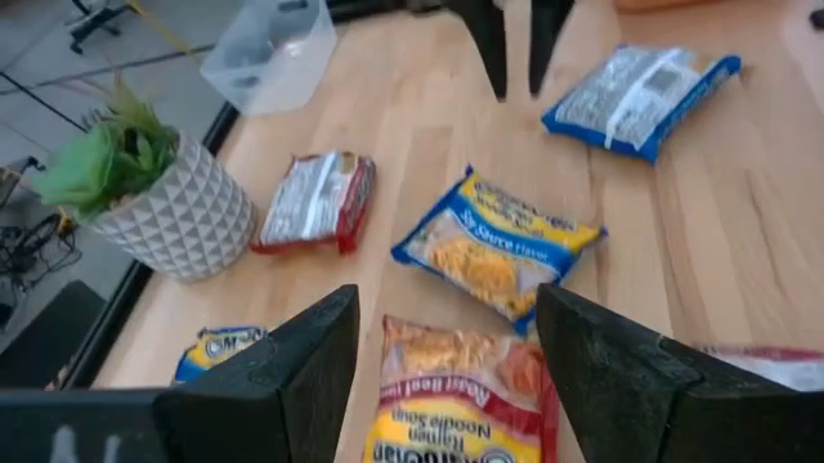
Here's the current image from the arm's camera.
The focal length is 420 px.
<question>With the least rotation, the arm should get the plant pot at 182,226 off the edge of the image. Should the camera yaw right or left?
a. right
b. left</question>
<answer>a.</answer>
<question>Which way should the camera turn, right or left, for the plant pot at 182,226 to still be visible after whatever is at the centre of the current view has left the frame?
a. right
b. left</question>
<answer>b.</answer>
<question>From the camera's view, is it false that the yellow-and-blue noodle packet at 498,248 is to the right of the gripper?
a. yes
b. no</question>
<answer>b.</answer>
